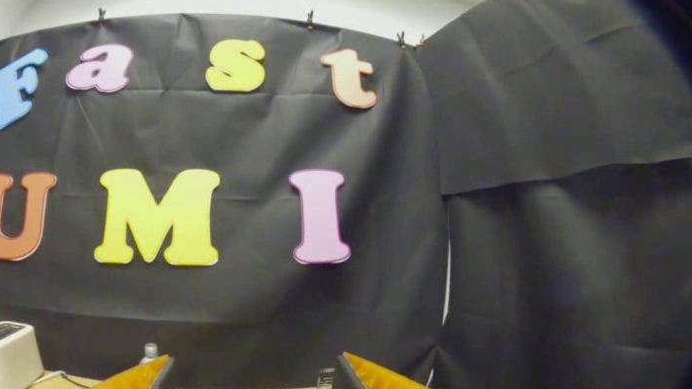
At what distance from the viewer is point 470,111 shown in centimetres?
99.1

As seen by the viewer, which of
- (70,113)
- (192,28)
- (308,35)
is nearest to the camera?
(70,113)

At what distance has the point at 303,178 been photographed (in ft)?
3.134

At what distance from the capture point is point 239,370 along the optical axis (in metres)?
0.743

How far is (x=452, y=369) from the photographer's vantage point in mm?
872

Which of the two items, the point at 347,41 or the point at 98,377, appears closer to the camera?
the point at 98,377

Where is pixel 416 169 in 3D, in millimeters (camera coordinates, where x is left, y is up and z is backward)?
(-248, 102, -1098)

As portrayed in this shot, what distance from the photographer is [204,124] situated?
888 millimetres

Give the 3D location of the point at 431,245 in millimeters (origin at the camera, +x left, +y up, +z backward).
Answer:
(-297, -180, -1044)

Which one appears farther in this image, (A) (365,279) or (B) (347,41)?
(B) (347,41)

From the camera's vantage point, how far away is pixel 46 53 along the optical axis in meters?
0.654

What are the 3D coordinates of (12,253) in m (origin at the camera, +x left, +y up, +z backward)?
(0.931, -0.153, -0.518)

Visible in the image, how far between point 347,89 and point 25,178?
1.113 metres

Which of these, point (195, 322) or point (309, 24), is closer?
point (195, 322)

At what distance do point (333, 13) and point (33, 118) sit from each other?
1.265m

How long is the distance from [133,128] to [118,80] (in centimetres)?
22.2

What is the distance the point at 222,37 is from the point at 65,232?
0.914m

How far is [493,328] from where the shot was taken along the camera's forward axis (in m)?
0.795

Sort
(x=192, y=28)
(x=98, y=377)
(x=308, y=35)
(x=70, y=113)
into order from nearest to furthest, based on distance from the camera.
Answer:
(x=98, y=377)
(x=70, y=113)
(x=192, y=28)
(x=308, y=35)

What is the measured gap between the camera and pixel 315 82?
3.480ft

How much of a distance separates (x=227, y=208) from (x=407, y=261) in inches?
23.36

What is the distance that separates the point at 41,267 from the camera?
1.849 feet

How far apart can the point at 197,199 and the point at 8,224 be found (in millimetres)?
620
